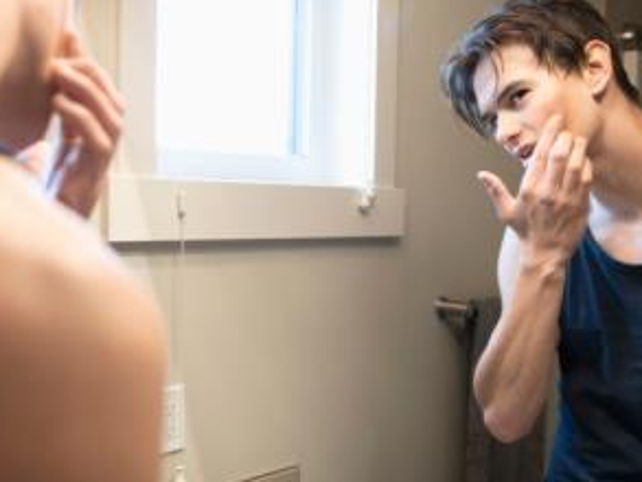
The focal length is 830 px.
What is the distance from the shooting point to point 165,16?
44.3 inches

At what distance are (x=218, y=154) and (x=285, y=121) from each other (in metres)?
0.16

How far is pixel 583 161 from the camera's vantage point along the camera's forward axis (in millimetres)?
994

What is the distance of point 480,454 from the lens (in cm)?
135

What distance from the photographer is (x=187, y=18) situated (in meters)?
1.16

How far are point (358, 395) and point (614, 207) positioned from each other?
1.65ft

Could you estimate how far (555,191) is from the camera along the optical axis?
3.26 feet

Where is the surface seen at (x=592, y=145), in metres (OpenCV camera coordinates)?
(0.33, -0.11, 1.05)

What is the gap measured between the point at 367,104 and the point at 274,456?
1.86ft

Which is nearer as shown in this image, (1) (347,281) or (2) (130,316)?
(2) (130,316)

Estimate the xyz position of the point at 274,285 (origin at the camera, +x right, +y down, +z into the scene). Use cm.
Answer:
(-7, 7, 122)

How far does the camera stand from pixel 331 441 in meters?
1.31

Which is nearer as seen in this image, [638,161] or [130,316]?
[130,316]

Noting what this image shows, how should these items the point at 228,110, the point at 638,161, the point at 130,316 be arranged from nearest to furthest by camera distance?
the point at 130,316, the point at 638,161, the point at 228,110

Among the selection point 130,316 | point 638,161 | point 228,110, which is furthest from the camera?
point 228,110

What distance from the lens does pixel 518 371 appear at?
108cm

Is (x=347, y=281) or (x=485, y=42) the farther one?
(x=347, y=281)

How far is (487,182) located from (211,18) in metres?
0.46

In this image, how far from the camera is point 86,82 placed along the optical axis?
1.72ft

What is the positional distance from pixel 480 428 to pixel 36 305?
3.88ft

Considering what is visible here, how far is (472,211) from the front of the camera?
1525 mm

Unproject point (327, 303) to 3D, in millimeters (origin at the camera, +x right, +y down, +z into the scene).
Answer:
(9, 99, 1304)

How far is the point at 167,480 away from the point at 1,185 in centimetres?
89
